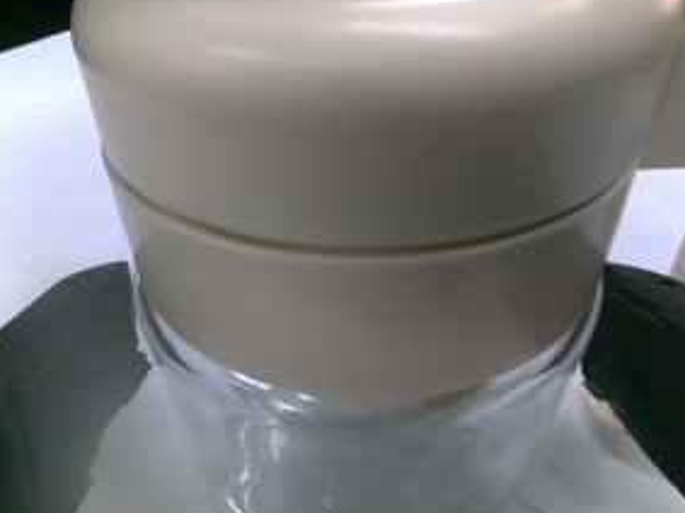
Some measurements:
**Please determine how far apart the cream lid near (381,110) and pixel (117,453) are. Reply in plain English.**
The distance of the cream lid near (381,110) from pixel (117,453) is about 13.0 centimetres.

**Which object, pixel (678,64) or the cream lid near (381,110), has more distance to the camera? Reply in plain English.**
Between pixel (678,64) and the cream lid near (381,110), the more distant from the lens is pixel (678,64).

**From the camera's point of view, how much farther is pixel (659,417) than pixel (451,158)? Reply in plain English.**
The extra depth of pixel (659,417) over pixel (451,158) is 3.3 centimetres.

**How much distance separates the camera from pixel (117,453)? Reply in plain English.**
The distance from the camera to pixel (117,453) is 13.6 centimetres.

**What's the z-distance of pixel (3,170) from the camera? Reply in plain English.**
The distance from the camera to pixel (3,170) comes out to 25.0 centimetres.

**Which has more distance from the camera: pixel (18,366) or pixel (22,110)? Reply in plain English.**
Looking at pixel (22,110) and pixel (18,366), the one further back is pixel (22,110).

